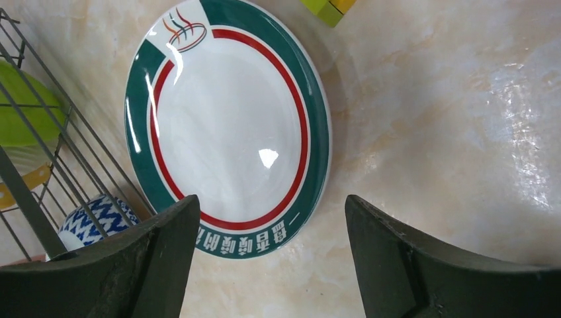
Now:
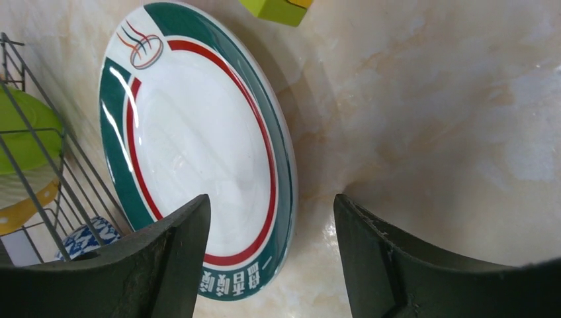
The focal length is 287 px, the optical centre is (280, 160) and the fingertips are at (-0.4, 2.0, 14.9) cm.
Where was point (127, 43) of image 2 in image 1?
[170, 28]
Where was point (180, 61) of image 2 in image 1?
[220, 48]
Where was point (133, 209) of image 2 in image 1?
[150, 183]
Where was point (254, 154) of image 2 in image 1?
[284, 130]
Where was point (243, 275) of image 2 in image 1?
[267, 234]
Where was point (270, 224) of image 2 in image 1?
[298, 187]
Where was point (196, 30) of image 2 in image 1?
[245, 22]
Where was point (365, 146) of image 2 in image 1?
[382, 121]
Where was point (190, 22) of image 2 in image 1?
[241, 15]
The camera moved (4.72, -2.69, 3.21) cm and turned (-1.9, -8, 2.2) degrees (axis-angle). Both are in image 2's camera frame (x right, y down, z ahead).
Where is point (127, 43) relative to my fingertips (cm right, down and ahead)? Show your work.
Match in image 1: (170, 28)
Lens distortion: small
Without the rotation = (170, 28) rotated by (1.9, 8, -2.2) degrees = (208, 26)
Disparity in x = 208 - 127 = 81 px
Pixels from centre = 208 - 280 = -72 px
Depth = (focal length * move right - pixels from centre * move ahead) / disparity = (287 * 4.72 - (-72) * 3.21) / 81 = (1354.64 - (-231.12)) / 81 = 1585.76 / 81 = 19.6 cm
Right of the camera: about -10.7 cm
Down from the camera: about -8.1 cm
Offset = (right, down, depth) - fingertips = (-10.7, -8.1, 19.6) - (-0.4, 2.0, 14.9) = (-10.3, -10.1, 4.7) cm
Between the fingers? no
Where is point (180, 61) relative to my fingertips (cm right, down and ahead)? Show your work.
Match in image 1: (220, 48)
Lens distortion: small
Without the rotation = (220, 48) rotated by (1.9, 8, -2.2) degrees = (256, 41)
Disparity in x = 256 - 180 = 76 px
Pixels from centre = 256 - 280 = -24 px
Depth = (focal length * move right - pixels from centre * move ahead) / disparity = (287 * 4.72 - (-24) * 3.21) / 76 = (1354.64 - (-77.04)) / 76 = 1431.68 / 76 = 18.8 cm
Right of the camera = (x - centre x) * depth / focal length = (180 - 280) * 18.8 / 287 = -6.6 cm
Down from the camera = (y - centre y) * depth / focal length = (61 - 160) * 18.8 / 287 = -6.5 cm
Offset = (right, down, depth) - fingertips = (-6.6, -6.5, 18.8) - (-0.4, 2.0, 14.9) = (-6.2, -8.5, 3.9) cm
Between the fingers? no
